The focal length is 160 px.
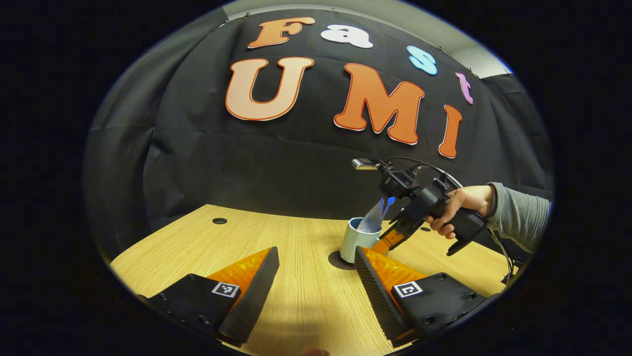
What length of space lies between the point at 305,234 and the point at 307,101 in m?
0.52

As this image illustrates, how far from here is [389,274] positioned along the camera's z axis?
84 millimetres

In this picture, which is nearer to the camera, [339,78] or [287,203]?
[339,78]

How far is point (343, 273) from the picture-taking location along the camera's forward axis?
12.78 inches

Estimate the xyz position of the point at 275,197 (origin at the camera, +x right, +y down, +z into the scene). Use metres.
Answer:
(-0.162, 0.068, 0.595)

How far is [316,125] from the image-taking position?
19.97 inches

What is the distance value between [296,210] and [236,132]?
414 millimetres

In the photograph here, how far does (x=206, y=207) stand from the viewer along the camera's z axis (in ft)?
1.77

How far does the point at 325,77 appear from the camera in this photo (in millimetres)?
445

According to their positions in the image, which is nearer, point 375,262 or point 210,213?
point 375,262

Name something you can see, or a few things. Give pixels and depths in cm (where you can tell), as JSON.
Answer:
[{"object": "pale blue cup", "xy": [356, 241]}, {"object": "wooden table", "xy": [296, 237], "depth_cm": 48.6}, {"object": "grey sleeve", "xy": [521, 220]}, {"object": "dark round coaster", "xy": [337, 260]}]

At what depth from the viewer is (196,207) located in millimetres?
576

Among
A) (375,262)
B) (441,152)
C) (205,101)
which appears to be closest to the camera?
(375,262)

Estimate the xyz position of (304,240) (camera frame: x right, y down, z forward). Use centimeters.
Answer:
(-3.8, 21.1, 47.2)

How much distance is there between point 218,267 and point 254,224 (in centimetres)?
26.0

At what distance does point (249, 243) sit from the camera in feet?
1.30

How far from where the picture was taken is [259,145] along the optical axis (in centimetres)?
51.6

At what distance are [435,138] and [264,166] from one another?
0.75 m
